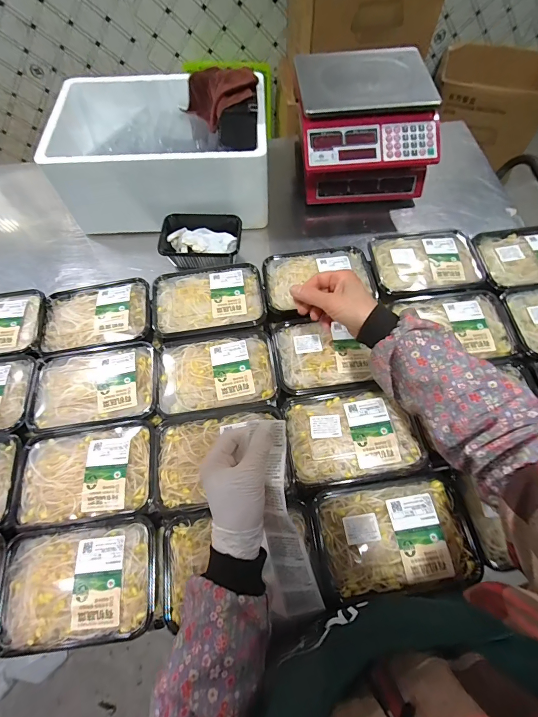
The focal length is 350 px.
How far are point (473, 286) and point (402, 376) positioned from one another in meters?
0.284

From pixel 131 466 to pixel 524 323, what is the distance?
614mm

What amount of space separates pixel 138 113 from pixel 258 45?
124.4cm

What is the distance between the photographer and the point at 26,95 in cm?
177.9

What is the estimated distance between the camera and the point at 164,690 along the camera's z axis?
0.293 meters

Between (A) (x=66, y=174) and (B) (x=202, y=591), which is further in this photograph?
(A) (x=66, y=174)

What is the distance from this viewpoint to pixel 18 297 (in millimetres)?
587

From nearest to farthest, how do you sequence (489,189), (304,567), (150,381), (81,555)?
1. (304,567)
2. (81,555)
3. (150,381)
4. (489,189)

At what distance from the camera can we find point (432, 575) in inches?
15.60

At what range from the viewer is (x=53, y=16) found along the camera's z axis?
152.8cm

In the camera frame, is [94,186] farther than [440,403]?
Yes

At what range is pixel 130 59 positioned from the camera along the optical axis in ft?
5.524

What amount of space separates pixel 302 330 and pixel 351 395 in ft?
0.418

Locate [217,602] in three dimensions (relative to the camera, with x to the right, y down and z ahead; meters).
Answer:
(-0.044, 0.208, 0.298)

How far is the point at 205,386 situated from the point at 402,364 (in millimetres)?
271

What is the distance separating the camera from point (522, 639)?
232 millimetres

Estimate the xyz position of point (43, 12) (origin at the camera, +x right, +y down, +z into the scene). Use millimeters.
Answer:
(-981, -1511, 1519)

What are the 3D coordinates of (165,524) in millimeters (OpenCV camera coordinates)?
(-128, 205, 430)

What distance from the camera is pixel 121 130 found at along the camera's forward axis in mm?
906

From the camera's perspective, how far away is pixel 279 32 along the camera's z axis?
5.466 feet

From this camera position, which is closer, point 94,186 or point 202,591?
point 202,591

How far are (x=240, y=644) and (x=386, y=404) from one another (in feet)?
1.054

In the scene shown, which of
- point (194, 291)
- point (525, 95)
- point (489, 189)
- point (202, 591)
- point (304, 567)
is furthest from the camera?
point (525, 95)
